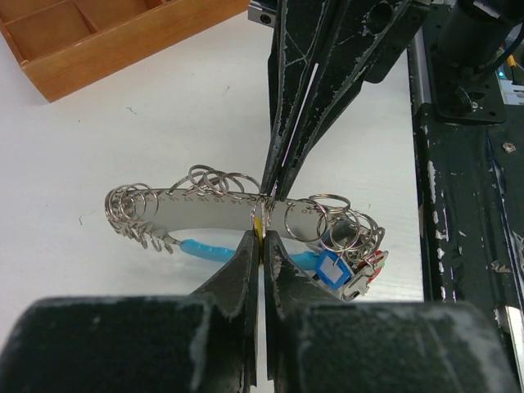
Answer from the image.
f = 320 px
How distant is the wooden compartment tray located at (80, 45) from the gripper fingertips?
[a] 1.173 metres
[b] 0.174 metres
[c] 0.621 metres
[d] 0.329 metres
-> d
